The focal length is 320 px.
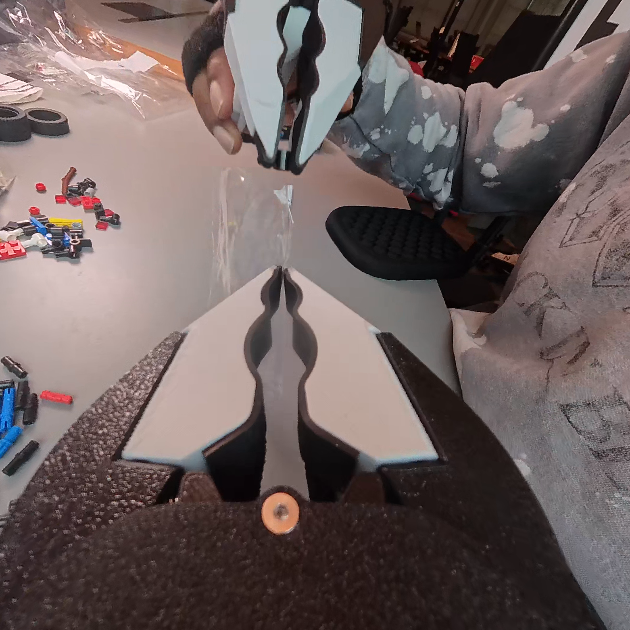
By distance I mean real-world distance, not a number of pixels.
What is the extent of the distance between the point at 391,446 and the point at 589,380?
192 mm

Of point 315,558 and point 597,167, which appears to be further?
point 597,167

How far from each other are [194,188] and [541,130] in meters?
0.371

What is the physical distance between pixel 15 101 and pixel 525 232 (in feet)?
3.521

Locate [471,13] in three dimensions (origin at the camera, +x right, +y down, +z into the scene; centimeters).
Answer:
(236.0, -462.8, 506.9)

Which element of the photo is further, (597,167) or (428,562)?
(597,167)

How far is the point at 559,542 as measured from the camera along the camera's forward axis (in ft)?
0.635

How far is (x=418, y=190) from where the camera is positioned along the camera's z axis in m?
0.440

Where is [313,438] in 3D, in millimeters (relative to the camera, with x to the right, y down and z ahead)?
(-1, 27, 72)

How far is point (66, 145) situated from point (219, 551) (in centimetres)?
45.3

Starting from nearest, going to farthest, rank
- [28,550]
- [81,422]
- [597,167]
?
[28,550] → [81,422] → [597,167]

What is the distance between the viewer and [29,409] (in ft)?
0.523

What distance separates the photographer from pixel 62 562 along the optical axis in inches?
1.80

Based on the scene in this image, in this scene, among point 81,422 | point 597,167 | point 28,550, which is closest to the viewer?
point 28,550

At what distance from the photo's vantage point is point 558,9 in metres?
4.911

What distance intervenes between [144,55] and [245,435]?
2.516ft

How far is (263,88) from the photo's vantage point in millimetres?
131

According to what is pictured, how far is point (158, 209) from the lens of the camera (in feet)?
1.034

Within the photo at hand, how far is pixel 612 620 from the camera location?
17.7 centimetres

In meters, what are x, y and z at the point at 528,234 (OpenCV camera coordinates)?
(0.560, -0.215, 0.913)

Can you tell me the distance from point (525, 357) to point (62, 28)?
0.751 metres

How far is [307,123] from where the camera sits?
5.33 inches
